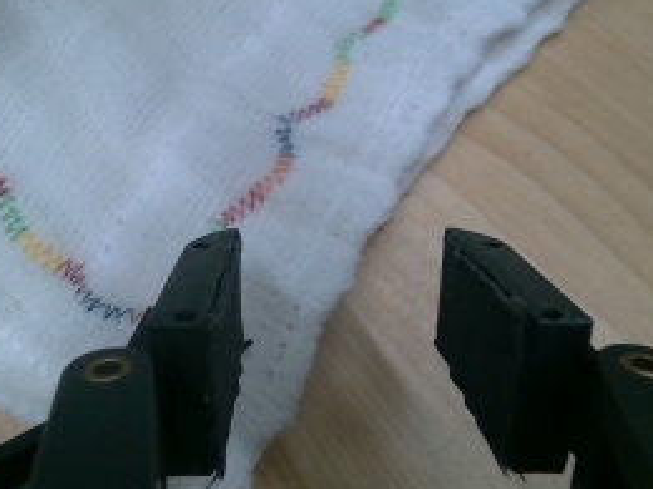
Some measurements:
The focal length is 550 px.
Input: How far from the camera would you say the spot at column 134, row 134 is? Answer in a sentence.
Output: The z-distance from the camera to the spot at column 134, row 134 is 4.8 inches.
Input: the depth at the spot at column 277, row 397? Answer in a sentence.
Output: Seen from the camera, the spot at column 277, row 397 lies at a depth of 4.1 inches.
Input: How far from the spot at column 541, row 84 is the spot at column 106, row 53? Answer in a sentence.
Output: Taking depth into account, the spot at column 106, row 53 and the spot at column 541, row 84 are 4.9 inches apart.
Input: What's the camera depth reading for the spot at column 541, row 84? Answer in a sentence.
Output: The distance from the camera to the spot at column 541, row 84 is 6.5 inches.
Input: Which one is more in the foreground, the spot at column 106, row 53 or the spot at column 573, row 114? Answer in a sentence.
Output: Out of the spot at column 106, row 53 and the spot at column 573, row 114, closest to the camera is the spot at column 106, row 53.
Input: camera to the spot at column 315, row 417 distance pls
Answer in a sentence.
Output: By my estimate, the spot at column 315, row 417 is 4.6 inches from the camera.
